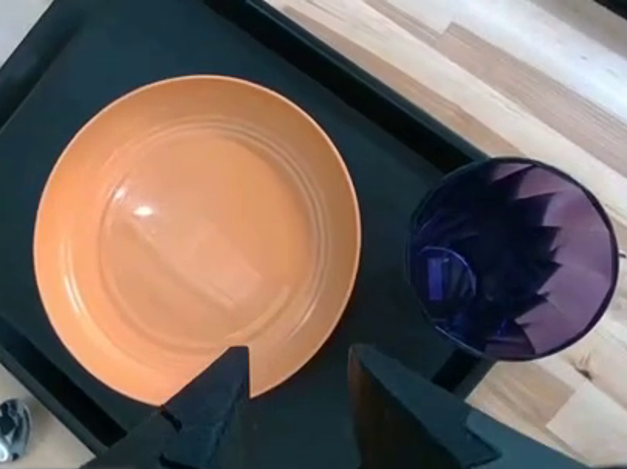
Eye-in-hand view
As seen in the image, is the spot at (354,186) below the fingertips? No
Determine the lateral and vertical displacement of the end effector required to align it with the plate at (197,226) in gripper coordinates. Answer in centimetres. left 5.9, then down 4.6
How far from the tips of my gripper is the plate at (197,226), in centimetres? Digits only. 30.7
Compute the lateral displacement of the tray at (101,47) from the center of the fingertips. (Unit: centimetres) left 14.7
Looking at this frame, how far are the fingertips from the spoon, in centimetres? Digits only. 37.3
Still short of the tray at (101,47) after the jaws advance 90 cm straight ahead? No
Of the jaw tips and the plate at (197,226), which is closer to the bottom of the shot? The jaw tips
